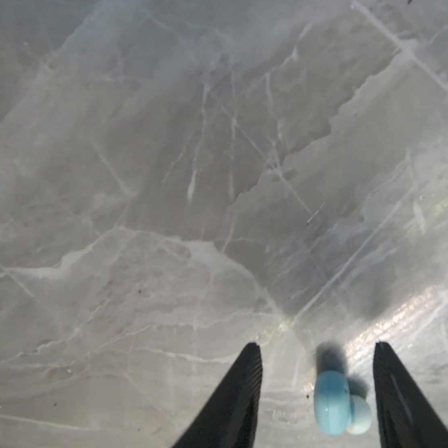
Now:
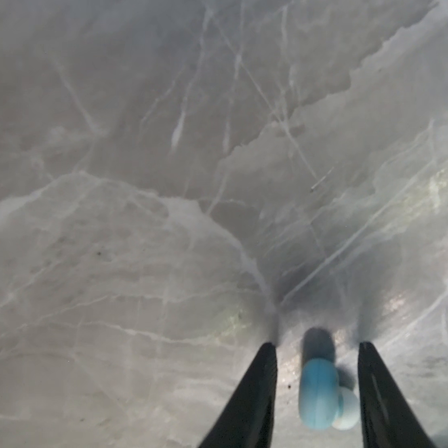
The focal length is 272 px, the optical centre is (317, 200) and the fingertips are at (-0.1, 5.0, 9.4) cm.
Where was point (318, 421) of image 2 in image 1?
[332, 427]
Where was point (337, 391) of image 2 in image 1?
[348, 399]
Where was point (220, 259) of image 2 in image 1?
[236, 289]
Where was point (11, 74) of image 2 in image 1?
[63, 157]
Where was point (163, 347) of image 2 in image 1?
[197, 366]
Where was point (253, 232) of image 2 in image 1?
[261, 264]
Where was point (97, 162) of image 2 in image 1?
[132, 218]
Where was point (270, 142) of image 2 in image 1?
[268, 187]
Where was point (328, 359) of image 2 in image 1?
[339, 371]
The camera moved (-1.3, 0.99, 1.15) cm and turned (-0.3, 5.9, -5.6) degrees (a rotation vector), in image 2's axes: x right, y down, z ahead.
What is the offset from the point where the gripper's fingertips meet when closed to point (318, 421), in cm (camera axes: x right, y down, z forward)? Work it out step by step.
Same point in image 1: (332, 427)
Lens distortion: small
Corrected for the turn = (332, 427) rotated by (0.3, -5.9, 5.6) degrees = (282, 424)
Shift in x = 282 - 318 = -36 px
Pixels from centre = 282 - 317 = -35 px
Depth = (focal length × move right - pixels from centre × move ahead) / shift = (272 × (-1.3) - (-35) × 1.15) / (-36) = (-353.6 - (-40.25)) / (-36) = -313.35 / (-36) = 8.7 cm
Right of the camera ≈ 0.0 cm
Down from the camera ≈ 6.6 cm
Offset = (right, down, depth) - fingertips = (0.0, 6.6, 8.7) - (-0.1, 5.0, 9.4) = (0.1, 1.6, -0.7) cm
If I closed now, would that point be between the fingertips? maybe
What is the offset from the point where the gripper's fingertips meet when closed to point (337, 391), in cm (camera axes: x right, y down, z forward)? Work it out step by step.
Same point in image 1: (348, 399)
Lens distortion: small, but non-square pixels can throw off triangulation
Depth ≈ 9.8 cm
Right of the camera ≈ 0.7 cm
Down from the camera ≈ 6.5 cm
Offset = (right, down, depth) - fingertips = (0.7, 6.5, 9.8) - (-0.1, 5.0, 9.4) = (0.8, 1.5, 0.4) cm
If I closed now, would that point be between the fingertips? maybe
